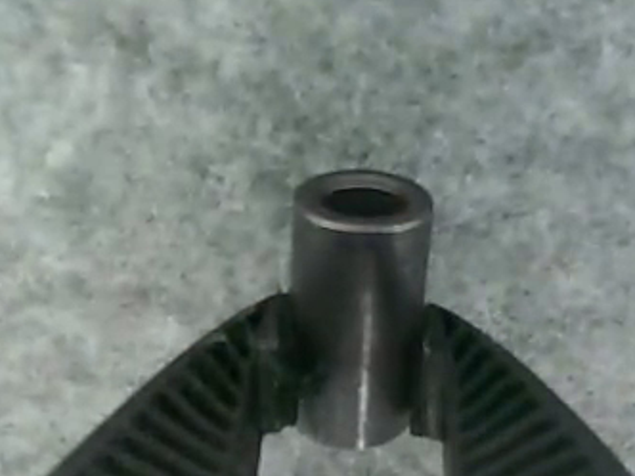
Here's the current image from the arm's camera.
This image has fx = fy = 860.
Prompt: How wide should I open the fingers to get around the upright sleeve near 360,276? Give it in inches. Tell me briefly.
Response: From the image, the width of the upright sleeve near 360,276 is estimated at 0.7in.

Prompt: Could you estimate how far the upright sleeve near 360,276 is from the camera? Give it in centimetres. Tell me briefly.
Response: Looking through the camera, the upright sleeve near 360,276 is about 11.1cm away.

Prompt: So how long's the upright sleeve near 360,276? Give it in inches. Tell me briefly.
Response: Judging from the image, the upright sleeve near 360,276 is about 1.6in long.

